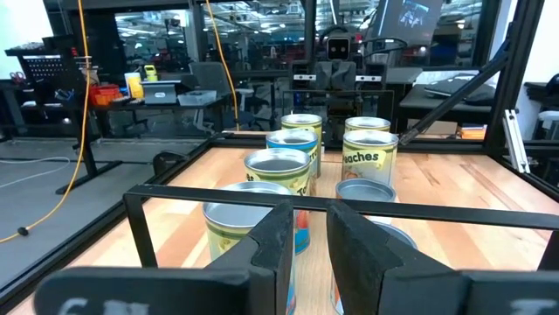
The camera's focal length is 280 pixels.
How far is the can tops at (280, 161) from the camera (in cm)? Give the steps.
Physical span ≈ 6.6 cm
Edge pixels: (244, 161), (309, 161)
Apparent span = 309 − 244 = 65 px
Depth = focal length × physical span / apparent span = 280 × 6.6 / 65 = 28.4 cm
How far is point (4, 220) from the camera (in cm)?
213.0
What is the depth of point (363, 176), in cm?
34.2
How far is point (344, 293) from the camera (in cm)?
8.3
